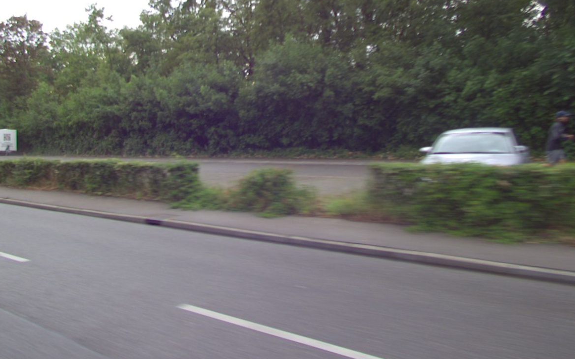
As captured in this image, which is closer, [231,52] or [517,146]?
[517,146]

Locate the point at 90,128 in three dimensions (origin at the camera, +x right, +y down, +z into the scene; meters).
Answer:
(-18.02, -4.47, 42.85)

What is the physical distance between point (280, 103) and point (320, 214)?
2183 cm

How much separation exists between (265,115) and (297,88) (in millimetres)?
4342

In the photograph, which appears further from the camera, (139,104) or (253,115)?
(139,104)

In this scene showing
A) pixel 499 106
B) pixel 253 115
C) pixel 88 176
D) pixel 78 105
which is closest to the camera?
pixel 88 176

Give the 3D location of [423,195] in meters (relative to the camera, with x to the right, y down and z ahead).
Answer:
(2.12, 0.24, 8.19)

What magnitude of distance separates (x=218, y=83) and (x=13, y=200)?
20001 mm

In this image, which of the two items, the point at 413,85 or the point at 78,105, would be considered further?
the point at 78,105

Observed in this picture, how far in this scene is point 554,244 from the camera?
6.95m

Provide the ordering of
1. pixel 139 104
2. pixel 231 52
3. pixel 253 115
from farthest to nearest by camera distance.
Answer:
pixel 231 52, pixel 139 104, pixel 253 115

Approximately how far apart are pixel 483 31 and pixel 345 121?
9669 millimetres

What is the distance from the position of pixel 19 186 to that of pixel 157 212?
26.8 feet

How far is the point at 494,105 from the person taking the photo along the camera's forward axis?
23.2 meters

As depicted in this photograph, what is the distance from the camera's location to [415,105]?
82.0 ft

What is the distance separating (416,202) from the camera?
27.2ft

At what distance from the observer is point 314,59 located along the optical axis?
92.8 feet

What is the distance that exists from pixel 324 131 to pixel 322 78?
3.26 metres

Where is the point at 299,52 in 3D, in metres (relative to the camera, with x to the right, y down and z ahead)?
(0.64, -7.13, 28.17)

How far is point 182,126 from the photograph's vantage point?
112 ft

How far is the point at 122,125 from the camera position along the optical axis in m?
38.0

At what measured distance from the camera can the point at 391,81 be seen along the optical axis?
24.7 m

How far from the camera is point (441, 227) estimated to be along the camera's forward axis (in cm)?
788
